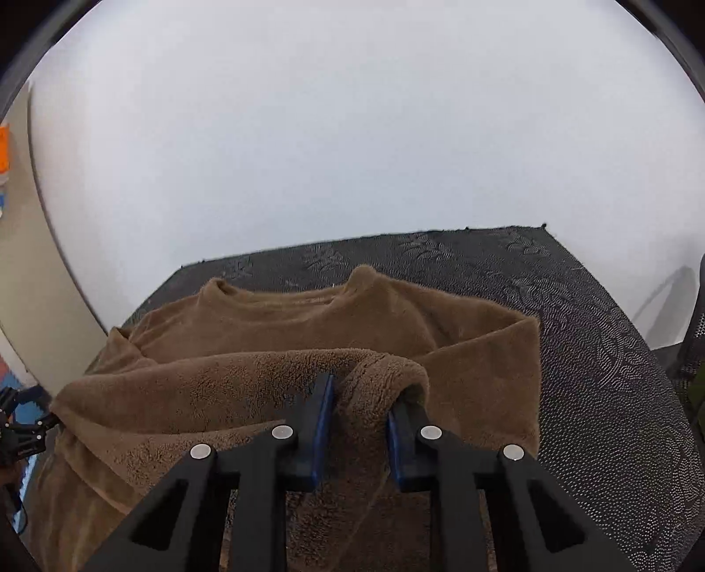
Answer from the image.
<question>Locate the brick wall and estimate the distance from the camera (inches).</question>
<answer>Not in the image.</answer>
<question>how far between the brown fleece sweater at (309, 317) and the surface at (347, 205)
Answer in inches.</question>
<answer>About 8.8 inches.</answer>
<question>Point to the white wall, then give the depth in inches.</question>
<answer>(353, 132), 12.9 inches</answer>
